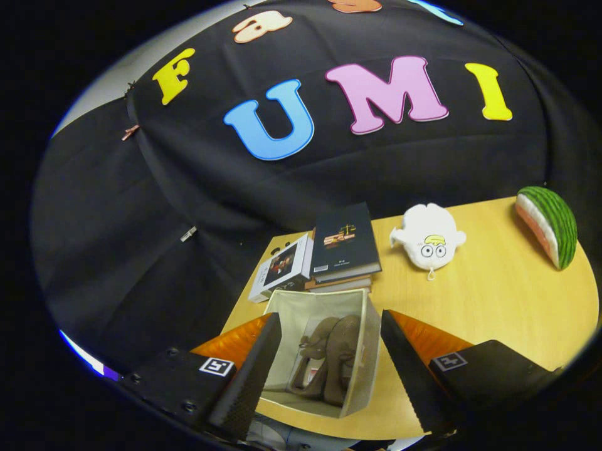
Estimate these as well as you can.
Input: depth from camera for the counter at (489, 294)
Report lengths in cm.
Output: About 28.9 centimeters
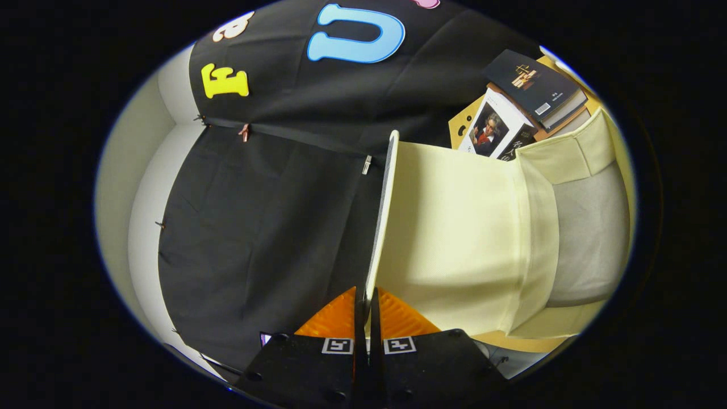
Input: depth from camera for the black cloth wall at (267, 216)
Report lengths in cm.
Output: About 74.3 centimeters
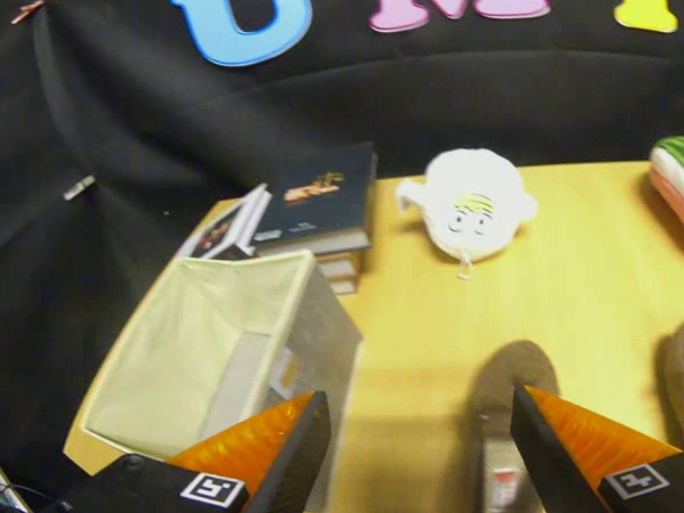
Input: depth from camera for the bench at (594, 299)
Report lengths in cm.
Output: About 38.1 centimeters
